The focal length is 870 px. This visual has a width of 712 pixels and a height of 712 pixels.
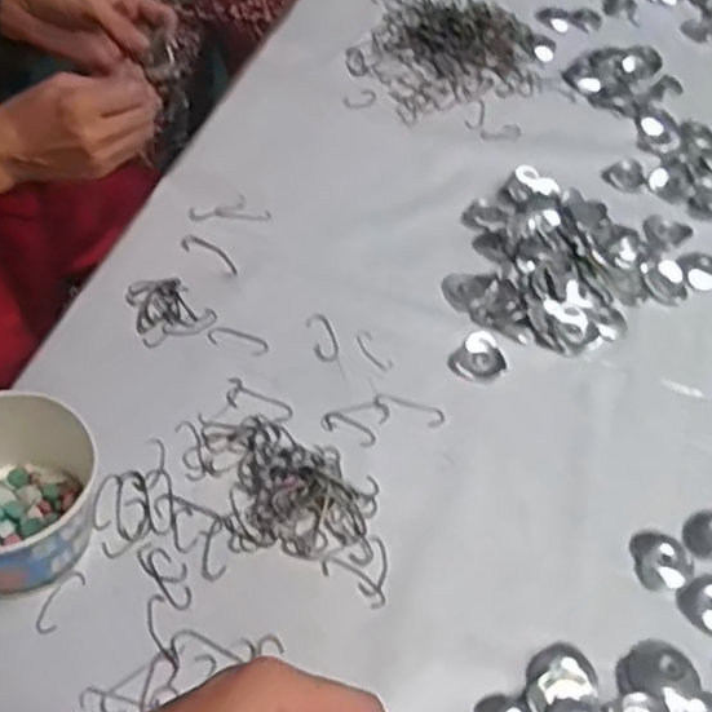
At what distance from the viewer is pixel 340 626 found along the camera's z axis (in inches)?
19.22

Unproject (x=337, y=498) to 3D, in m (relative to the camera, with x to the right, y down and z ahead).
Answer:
(-0.011, 0.085, 0.528)

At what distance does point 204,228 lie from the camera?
65.7cm

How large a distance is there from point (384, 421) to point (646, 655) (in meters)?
0.201

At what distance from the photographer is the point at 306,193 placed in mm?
695

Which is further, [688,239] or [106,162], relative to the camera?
[688,239]

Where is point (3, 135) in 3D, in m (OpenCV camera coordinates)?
(-0.246, -0.154, 0.590)

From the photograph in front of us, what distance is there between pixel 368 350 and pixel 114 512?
0.667 feet

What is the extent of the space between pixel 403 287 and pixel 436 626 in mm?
251

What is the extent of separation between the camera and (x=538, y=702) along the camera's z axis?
46.7 cm

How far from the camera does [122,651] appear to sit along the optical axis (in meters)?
0.460

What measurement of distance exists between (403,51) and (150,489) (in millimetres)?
518

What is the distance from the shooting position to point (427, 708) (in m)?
0.467

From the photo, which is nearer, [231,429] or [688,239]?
[231,429]

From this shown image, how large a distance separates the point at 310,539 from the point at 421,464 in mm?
90

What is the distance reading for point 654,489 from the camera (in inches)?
22.32

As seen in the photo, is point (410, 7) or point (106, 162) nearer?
point (106, 162)

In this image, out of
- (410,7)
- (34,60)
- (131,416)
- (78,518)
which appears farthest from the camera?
(410,7)

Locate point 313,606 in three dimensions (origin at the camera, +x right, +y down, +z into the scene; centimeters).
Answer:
(-2.4, 14.1, 49.2)

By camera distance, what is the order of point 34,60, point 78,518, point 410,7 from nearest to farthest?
1. point 78,518
2. point 34,60
3. point 410,7

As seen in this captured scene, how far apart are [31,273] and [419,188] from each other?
373 mm

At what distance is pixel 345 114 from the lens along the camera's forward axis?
770mm

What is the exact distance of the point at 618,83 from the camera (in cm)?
83.6
